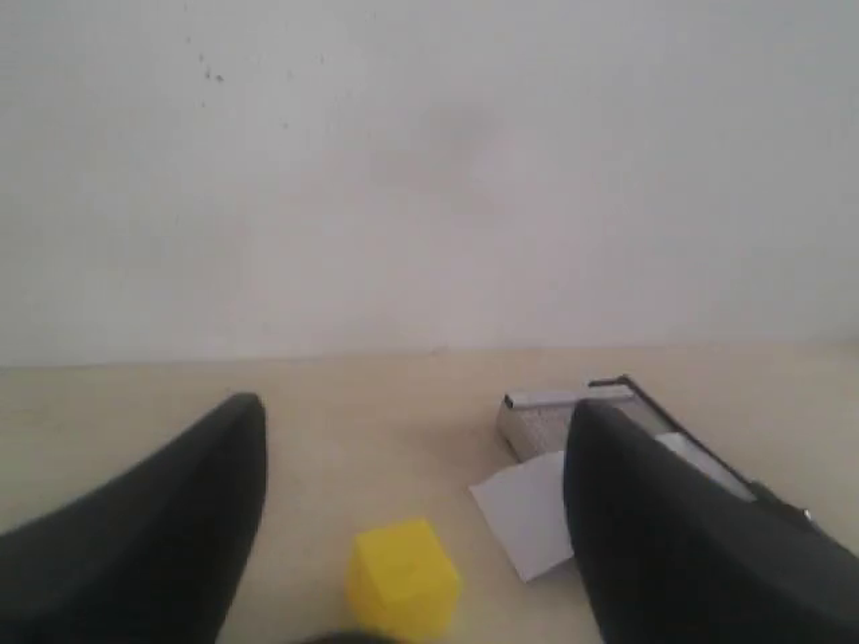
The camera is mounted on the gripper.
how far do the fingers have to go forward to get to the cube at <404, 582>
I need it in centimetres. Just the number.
25.3
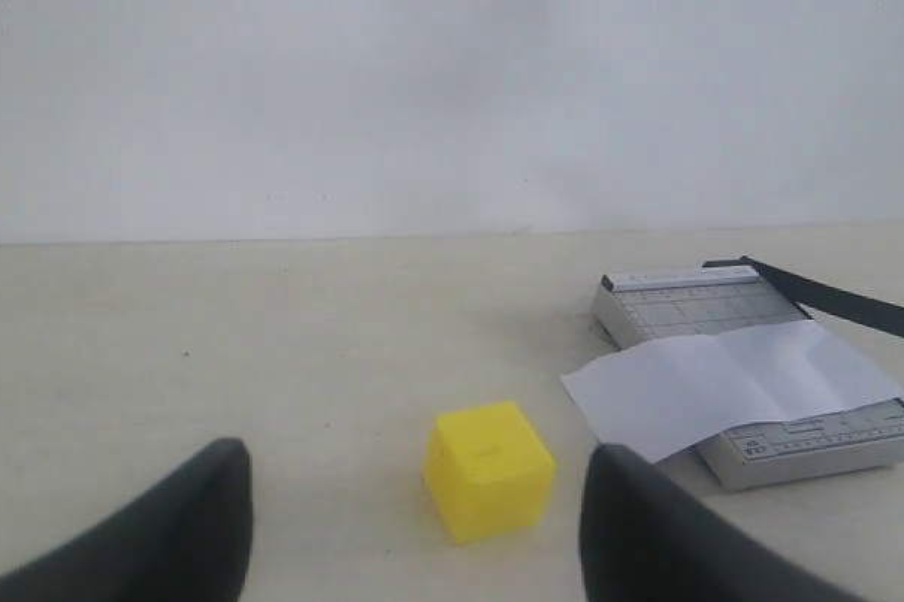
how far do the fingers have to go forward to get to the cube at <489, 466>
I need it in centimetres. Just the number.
28.4
